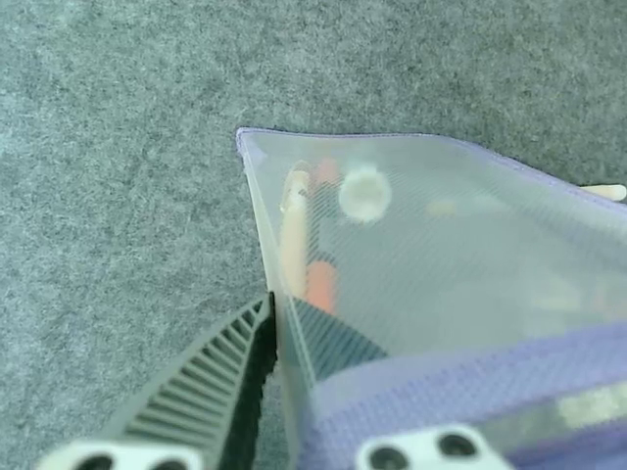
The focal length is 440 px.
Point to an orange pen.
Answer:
(322,273)

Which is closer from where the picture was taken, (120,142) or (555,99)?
(120,142)

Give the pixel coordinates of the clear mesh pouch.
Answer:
(441, 254)

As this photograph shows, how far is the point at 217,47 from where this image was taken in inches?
9.72

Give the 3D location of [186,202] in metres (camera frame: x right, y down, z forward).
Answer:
(-0.071, -0.019, 0.251)

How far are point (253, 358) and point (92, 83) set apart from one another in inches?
7.85

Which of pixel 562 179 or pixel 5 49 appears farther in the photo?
pixel 562 179

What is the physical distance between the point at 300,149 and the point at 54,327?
16.8cm

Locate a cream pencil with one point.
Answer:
(292, 225)

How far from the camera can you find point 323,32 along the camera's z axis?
0.844 feet

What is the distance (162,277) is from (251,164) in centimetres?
8.2

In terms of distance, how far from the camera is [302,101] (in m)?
0.258

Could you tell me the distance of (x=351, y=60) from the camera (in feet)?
0.858

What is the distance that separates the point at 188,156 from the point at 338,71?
0.100m

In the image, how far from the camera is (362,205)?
0.721 feet

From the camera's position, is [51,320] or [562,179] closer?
[51,320]

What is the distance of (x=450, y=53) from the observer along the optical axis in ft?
0.895

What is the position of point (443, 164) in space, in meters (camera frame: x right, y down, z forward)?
(0.076, -0.041, 0.257)

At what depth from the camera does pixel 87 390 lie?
24.8cm

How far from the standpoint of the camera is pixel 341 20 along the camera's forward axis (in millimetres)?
259
